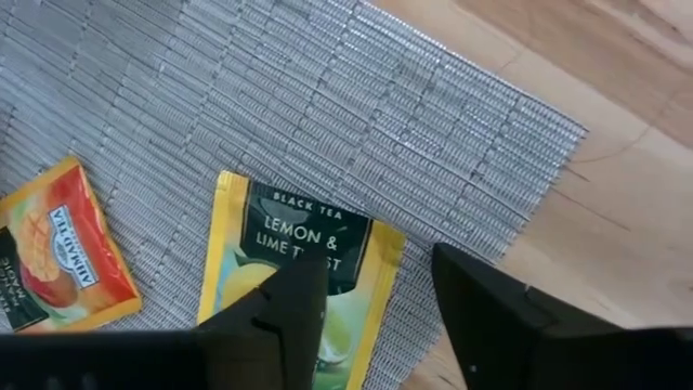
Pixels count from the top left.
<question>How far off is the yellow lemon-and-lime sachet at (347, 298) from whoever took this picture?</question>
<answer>approximately 115 millimetres</answer>
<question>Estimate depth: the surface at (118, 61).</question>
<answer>approximately 125 millimetres</answer>
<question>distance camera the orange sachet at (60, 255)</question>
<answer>approximately 141 millimetres</answer>
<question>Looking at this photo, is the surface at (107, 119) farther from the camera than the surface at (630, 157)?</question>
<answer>yes</answer>
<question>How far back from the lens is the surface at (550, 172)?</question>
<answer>approximately 98 millimetres</answer>
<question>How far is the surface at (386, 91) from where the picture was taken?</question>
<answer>approximately 105 millimetres</answer>
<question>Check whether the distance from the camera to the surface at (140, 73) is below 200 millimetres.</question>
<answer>yes</answer>
